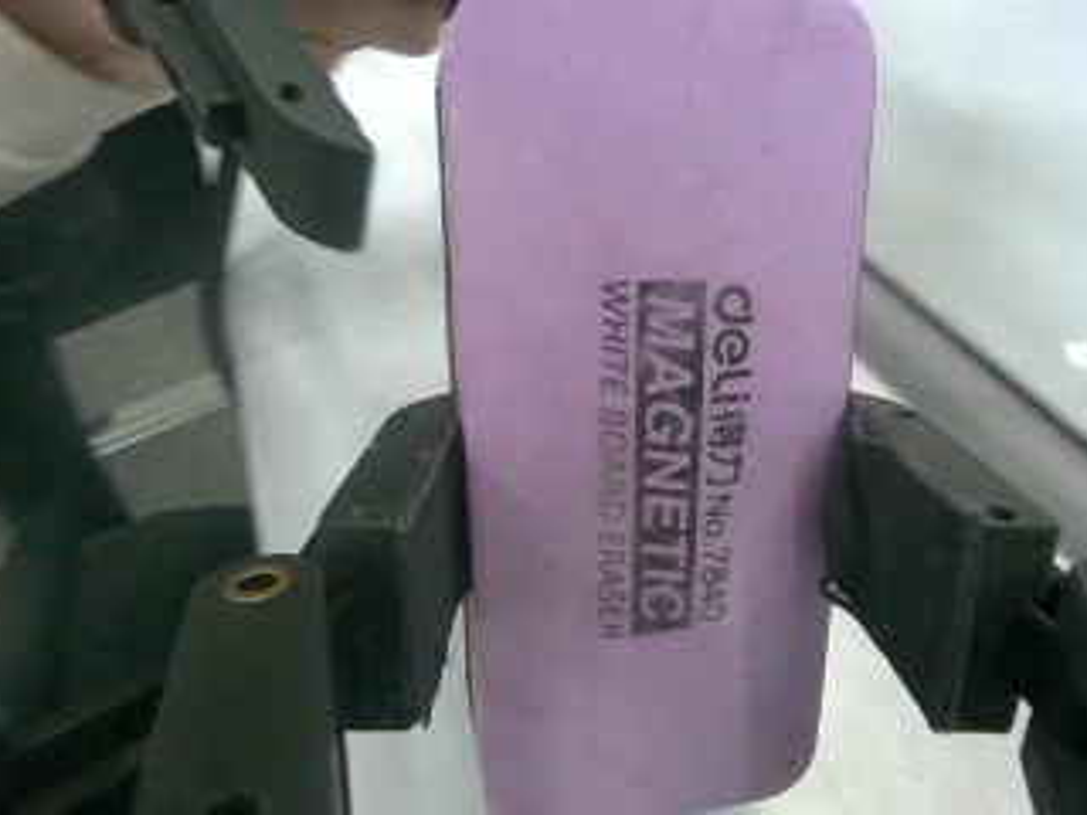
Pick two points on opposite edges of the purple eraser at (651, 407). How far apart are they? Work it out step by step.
Actual span ≈ 4.8 cm
Opposite edges: (463, 407), (840, 407)
Span in pixels = 840 - 463 = 377 px
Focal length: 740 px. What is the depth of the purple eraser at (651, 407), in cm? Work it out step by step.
Distance from the camera = focal length · actual span / span in pixels = 740 · 4.8 / 377 = 9.4 cm
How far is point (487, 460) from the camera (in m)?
0.093
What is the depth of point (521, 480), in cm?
9.3
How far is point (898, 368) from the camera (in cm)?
22.3
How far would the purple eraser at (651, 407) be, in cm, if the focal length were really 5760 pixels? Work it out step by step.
Distance from the camera = focal length · actual span / span in pixels = 5760 · 4.8 / 377 = 73.3 cm
